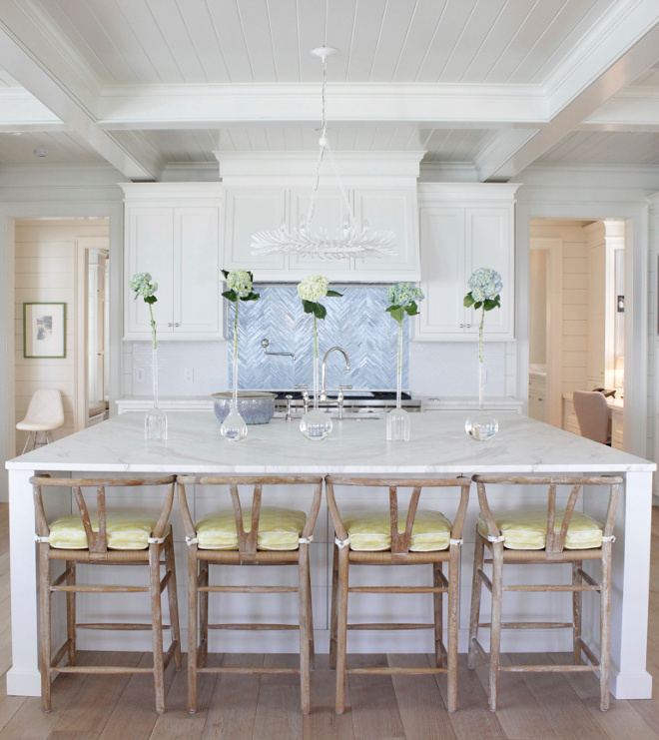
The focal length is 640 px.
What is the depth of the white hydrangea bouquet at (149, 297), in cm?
274.2
